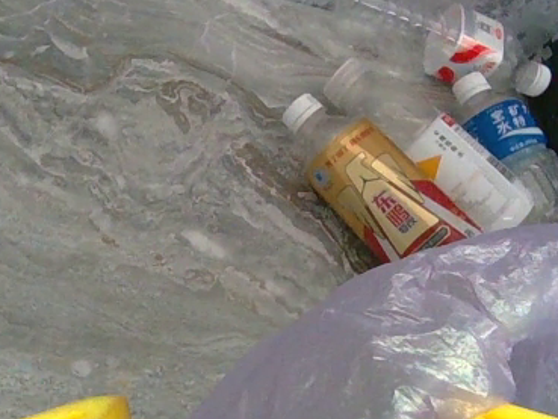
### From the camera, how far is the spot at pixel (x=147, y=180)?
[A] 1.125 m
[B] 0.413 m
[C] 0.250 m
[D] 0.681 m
B

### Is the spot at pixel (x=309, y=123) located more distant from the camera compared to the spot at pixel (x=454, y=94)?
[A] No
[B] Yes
A

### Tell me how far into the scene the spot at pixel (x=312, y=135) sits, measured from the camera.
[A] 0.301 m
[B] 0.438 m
B

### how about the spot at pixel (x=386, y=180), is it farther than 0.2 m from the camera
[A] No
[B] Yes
B

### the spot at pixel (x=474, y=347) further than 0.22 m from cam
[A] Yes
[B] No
B

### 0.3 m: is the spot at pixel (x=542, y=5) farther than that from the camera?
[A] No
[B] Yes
B

